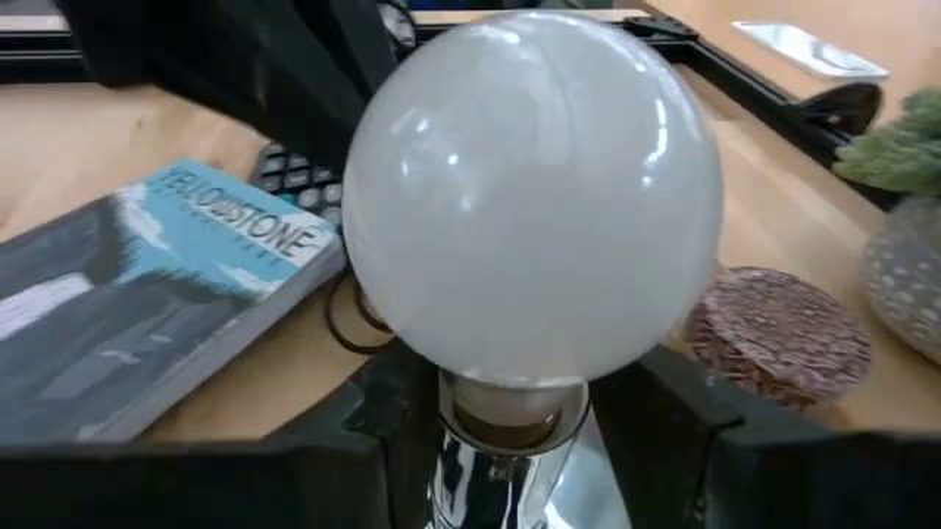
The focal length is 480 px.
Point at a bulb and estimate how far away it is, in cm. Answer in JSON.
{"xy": [534, 177], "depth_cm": 5.8}
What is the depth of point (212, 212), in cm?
24.2
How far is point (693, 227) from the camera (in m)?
0.062
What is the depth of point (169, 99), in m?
0.393
